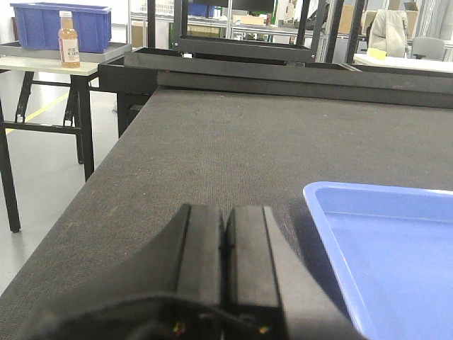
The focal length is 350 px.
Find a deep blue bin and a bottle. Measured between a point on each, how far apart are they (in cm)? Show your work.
Deep blue bin: pixel (39, 30), depth ≈ 123.5 cm
Bottle: pixel (68, 39), depth ≈ 118.6 cm
Difference in the image plane ≈ 13.1 cm
Depth difference = 123.5 - 118.6 = 4.9 cm
Distance = √(difference in the image plane² + depth difference²) = √(13.1² + 4.9²) = 14.0 cm
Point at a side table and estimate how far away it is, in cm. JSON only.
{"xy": [49, 64], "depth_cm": 121.2}
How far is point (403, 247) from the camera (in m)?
0.361
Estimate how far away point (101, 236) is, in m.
0.335
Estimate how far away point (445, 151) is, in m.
0.652
